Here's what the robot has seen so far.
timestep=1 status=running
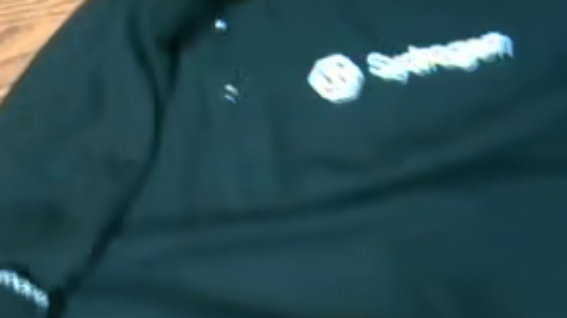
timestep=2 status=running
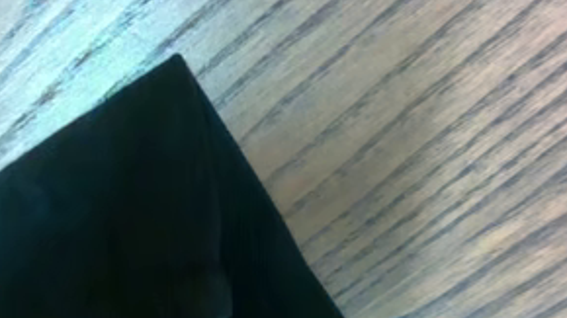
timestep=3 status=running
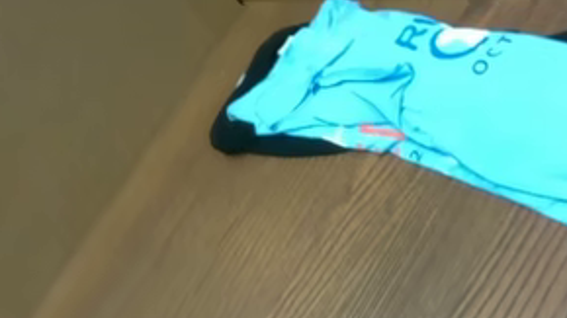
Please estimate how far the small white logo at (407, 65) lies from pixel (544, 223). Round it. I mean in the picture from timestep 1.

The segment joining the small white logo at (407, 65) and pixel (544, 223) has a length of 10 centimeters.

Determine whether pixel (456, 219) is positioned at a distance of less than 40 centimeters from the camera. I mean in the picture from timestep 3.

nope

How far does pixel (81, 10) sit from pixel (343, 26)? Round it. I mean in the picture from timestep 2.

In the real scene, pixel (343, 26) and pixel (81, 10) are separated by 6 centimeters, point to point.

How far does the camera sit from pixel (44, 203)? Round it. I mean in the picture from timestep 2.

The distance between the lens and pixel (44, 203) is 15 centimeters.

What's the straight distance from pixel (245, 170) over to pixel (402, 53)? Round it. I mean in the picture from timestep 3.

The 3D distance between pixel (245, 170) and pixel (402, 53) comes to 22 centimeters.

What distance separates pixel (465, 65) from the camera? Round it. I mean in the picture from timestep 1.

Pixel (465, 65) is at a depth of 35 centimeters.

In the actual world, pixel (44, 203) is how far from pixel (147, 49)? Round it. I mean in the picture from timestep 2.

Pixel (44, 203) and pixel (147, 49) are 5 centimeters apart.

